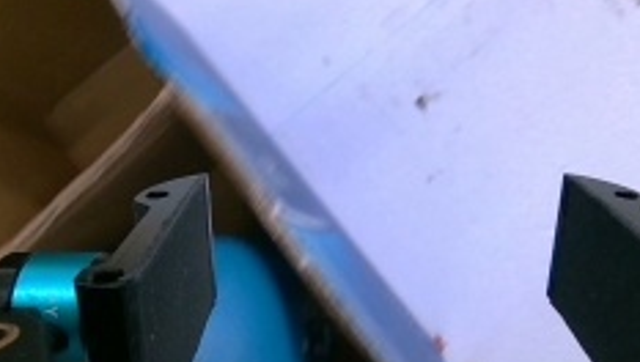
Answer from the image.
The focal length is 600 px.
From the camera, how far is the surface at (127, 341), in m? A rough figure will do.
0.07 m
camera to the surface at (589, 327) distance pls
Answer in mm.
97 mm
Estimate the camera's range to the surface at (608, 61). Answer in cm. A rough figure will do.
32 cm
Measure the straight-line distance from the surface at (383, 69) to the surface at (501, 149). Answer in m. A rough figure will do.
0.08 m
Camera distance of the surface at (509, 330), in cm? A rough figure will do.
33 cm
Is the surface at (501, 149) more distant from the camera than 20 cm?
yes
